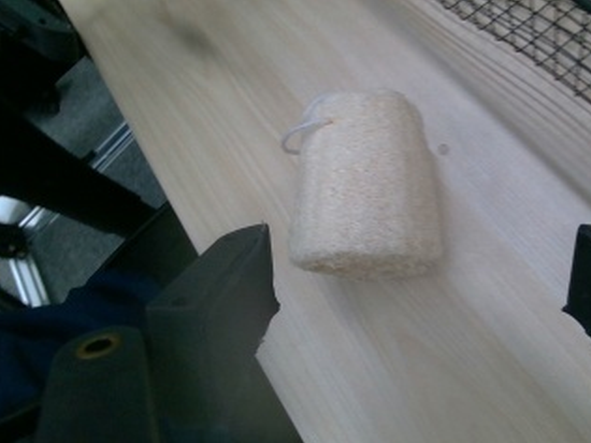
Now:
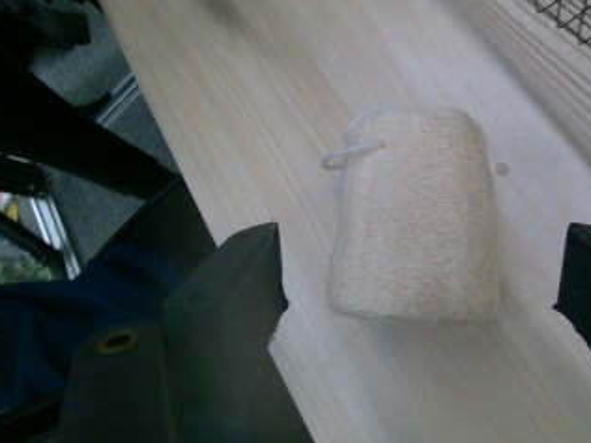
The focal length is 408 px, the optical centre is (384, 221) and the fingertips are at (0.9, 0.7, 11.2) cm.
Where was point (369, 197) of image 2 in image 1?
[320, 161]
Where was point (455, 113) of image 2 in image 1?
[390, 91]
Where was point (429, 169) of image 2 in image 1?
[369, 134]
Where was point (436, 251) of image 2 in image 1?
[377, 198]
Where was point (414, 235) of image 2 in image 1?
[358, 187]
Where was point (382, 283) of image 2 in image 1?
[331, 226]
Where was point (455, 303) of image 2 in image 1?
[396, 239]
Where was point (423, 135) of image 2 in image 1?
[363, 108]
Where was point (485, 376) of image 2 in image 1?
[442, 331]
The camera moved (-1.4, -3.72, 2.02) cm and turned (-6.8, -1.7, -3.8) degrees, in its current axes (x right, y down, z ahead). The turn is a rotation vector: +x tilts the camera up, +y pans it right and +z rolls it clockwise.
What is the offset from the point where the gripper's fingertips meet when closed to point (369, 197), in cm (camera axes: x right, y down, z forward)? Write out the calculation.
In image 1: (320, 161)
Lens distortion: small
Without the rotation = (320, 161) rotated by (6.8, 1.7, 3.8) degrees = (337, 107)
Disparity in y = 107 − 197 = -90 px
Pixels from centre = 107 − 221 = -114 px
Depth = (focal length × move down − pixels from centre × move ahead) ÷ disparity = (408 × (-3.72) − (-114) × 2.02) ÷ (-90) = (-1517.76 − (-230.28)) ÷ (-90) = -1287.48 ÷ (-90) = 14.3 cm
Right of the camera = (x − centre x) × depth ÷ focal length = (369 − 384) × 14.3 ÷ 408 = -0.5 cm
Down from the camera = (y − centre y) × depth ÷ focal length = (197 − 221) × 14.3 ÷ 408 = -0.8 cm
From the fingertips = (right, down, depth) − fingertips = (-0.5, -0.8, 14.3) − (0.9, 0.7, 11.2) = (-1.4, -1.5, 3.1) cm
Between the fingers? no
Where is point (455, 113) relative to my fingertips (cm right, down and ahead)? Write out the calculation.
In image 1: (390, 91)
Lens distortion: small
Without the rotation = (390, 91) rotated by (6.8, 1.7, 3.8) degrees = (413, 36)
Disparity in y = 36 − 113 = -77 px
Pixels from centre = 36 − 221 = -185 px
Depth = (focal length × move down − pixels from centre × move ahead) ÷ disparity = (408 × (-3.72) − (-185) × 2.02) ÷ (-77) = (-1517.76 − (-373.7)) ÷ (-77) = -1144.06 ÷ (-77) = 14.9 cm
Right of the camera = (x − centre x) × depth ÷ focal length = (455 − 384) × 14.9 ÷ 408 = 2.6 cm
Down from the camera = (y − centre y) × depth ÷ focal length = (113 − 221) × 14.9 ÷ 408 = -3.9 cm
From the fingertips = (right, down, depth) − fingertips = (2.6, -3.9, 14.9) − (0.9, 0.7, 11.2) = (1.7, -4.6, 3.7) cm
Between the fingers? no
